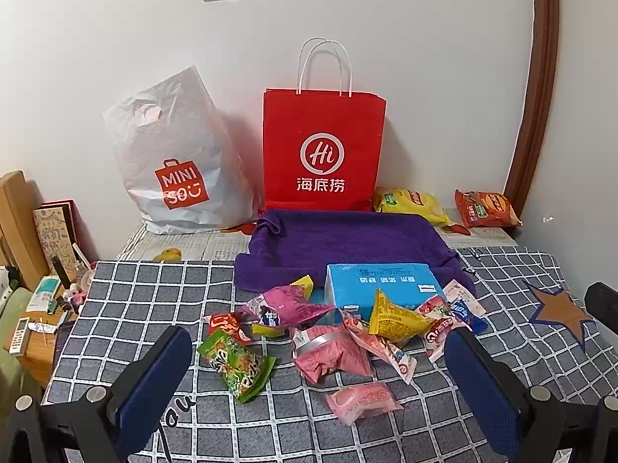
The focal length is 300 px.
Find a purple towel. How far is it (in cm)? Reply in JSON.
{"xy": [349, 235], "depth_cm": 60.0}
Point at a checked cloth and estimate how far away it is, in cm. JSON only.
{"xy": [275, 452], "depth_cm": 24.4}
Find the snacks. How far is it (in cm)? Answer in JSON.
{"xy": [339, 334], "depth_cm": 32.8}
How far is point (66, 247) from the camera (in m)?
0.641
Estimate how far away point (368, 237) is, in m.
0.596
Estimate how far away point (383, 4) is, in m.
0.492
